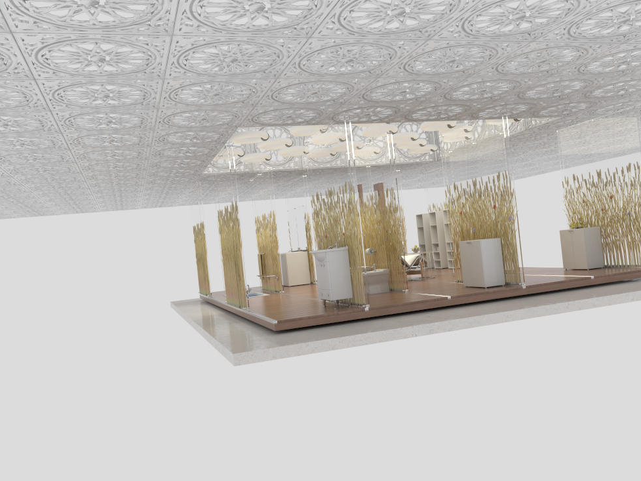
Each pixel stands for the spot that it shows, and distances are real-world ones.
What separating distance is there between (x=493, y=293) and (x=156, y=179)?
8.27m

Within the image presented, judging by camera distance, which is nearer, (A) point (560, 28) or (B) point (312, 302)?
(A) point (560, 28)

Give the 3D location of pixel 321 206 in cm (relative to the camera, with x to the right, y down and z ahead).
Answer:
(2, -53, 891)

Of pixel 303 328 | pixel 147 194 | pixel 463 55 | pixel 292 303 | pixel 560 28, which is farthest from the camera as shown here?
pixel 147 194

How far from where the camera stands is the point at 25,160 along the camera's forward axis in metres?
9.66

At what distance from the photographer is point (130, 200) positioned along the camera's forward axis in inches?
667

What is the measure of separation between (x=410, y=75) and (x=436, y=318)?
298cm

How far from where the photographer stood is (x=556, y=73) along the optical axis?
752 centimetres

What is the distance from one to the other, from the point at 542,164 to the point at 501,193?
11.2 metres

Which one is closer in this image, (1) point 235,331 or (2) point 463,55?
(2) point 463,55

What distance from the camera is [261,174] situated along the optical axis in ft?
41.0

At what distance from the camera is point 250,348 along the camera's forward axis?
6.36m

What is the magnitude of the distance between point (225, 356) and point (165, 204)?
44.4 ft

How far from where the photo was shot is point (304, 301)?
375 inches

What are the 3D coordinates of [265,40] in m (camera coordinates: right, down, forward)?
(-0.50, -1.84, 5.34)

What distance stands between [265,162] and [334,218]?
5908mm

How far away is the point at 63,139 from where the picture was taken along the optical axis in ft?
27.6

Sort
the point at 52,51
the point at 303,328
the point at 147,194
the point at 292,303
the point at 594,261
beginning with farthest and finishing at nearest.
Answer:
the point at 147,194 > the point at 594,261 > the point at 292,303 > the point at 303,328 > the point at 52,51

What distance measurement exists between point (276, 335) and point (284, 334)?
3.9 inches

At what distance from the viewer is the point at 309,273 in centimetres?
1407

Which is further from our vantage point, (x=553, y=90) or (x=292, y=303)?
(x=292, y=303)

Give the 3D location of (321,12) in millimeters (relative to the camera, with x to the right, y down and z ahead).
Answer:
(8, -1883, 4809)

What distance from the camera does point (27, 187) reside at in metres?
12.5
